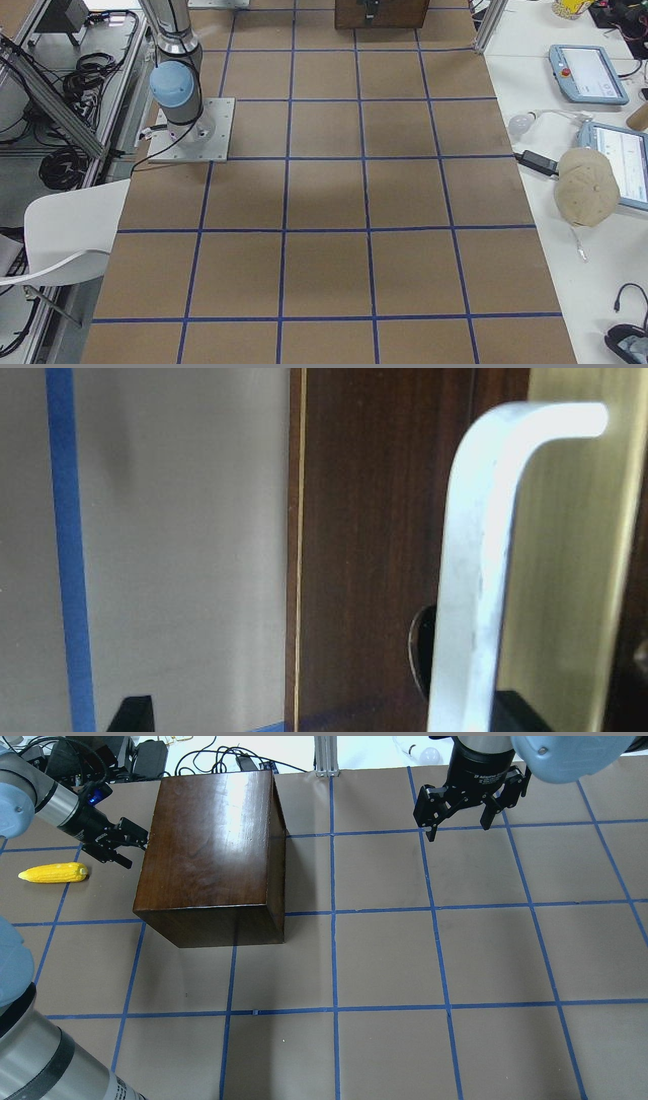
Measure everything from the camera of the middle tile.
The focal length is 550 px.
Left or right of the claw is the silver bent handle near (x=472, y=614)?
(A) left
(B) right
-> (B)
